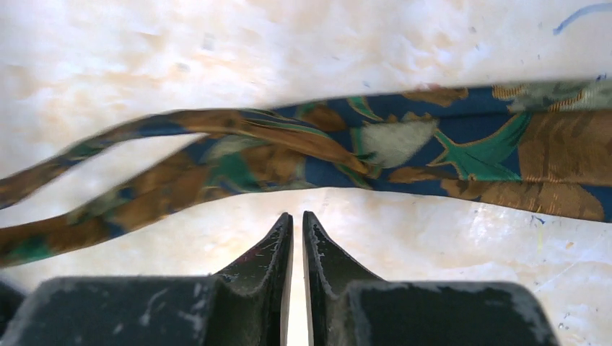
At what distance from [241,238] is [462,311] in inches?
8.05

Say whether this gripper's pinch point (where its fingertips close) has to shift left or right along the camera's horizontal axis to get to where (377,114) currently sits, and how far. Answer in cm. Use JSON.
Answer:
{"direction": "right", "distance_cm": 4.1}

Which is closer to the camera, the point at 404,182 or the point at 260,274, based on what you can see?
the point at 260,274

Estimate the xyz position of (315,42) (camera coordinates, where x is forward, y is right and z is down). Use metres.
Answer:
(0.170, 0.005, -0.072)

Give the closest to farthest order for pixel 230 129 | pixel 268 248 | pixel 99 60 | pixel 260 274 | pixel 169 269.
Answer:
pixel 260 274 < pixel 268 248 < pixel 230 129 < pixel 99 60 < pixel 169 269

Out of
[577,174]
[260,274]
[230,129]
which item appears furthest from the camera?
[230,129]

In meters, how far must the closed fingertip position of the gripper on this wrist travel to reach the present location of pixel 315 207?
0.05

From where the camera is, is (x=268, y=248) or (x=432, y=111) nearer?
(x=268, y=248)

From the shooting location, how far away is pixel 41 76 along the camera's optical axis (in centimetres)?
25.2

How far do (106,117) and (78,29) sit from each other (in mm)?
64

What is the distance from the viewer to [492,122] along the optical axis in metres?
0.15

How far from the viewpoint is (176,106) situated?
213mm

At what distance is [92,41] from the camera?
8.82 inches

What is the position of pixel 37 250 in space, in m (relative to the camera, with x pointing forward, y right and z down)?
(0.242, -0.211, 0.059)

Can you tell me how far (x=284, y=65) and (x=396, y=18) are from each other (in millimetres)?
64

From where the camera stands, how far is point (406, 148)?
0.16 metres

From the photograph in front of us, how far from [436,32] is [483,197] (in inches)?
3.34

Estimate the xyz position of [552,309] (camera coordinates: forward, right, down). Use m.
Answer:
(0.163, 0.130, 0.071)

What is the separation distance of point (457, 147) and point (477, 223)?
0.04m

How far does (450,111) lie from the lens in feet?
0.49

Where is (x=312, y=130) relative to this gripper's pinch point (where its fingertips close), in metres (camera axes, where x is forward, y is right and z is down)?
(0.021, 0.008, -0.045)

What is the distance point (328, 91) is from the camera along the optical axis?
174mm

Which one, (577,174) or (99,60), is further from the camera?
(99,60)

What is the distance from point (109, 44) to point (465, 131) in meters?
0.24

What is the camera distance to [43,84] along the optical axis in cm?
25.4

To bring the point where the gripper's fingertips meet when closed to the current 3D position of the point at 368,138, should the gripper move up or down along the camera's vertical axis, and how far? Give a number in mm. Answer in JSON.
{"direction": "up", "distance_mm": 40}

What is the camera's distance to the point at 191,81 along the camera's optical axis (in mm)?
204
